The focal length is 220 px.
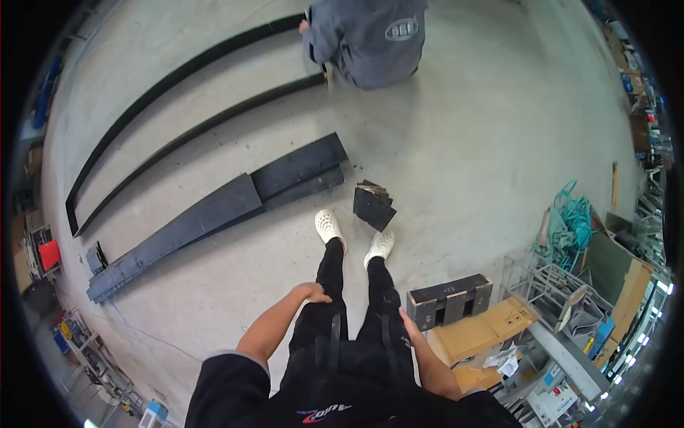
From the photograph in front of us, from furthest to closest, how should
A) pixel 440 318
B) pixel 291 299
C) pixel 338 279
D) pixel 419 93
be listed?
pixel 440 318 > pixel 419 93 > pixel 338 279 > pixel 291 299

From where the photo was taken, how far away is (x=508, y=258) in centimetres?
132.7

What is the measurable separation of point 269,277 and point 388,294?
0.825 meters

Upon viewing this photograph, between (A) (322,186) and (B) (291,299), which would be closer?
(B) (291,299)

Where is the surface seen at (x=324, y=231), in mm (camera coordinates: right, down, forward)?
(-114, 73, 1167)

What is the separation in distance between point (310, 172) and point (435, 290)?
1074mm

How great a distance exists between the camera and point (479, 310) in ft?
4.207

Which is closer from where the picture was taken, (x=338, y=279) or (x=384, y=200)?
(x=338, y=279)

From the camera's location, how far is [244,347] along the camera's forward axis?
0.330m

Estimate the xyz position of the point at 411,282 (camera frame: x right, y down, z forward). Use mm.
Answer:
(427, 420, 1358)

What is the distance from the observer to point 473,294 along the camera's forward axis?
1.249 m

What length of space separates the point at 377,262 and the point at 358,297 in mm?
262

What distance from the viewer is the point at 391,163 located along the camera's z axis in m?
1.162

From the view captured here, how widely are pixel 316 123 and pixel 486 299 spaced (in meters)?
1.607

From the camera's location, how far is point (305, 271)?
130.7cm

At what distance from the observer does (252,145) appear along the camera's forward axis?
108.9 centimetres

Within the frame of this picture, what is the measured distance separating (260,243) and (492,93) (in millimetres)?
1882

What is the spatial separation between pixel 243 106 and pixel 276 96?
19.9cm

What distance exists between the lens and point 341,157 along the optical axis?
3.366 ft

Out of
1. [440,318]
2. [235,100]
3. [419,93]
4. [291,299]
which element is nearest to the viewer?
[291,299]

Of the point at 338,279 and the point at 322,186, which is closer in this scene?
the point at 338,279

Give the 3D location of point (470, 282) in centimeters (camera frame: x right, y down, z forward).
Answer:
(84.0, 43.3, 126.4)

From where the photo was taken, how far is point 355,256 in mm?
1256
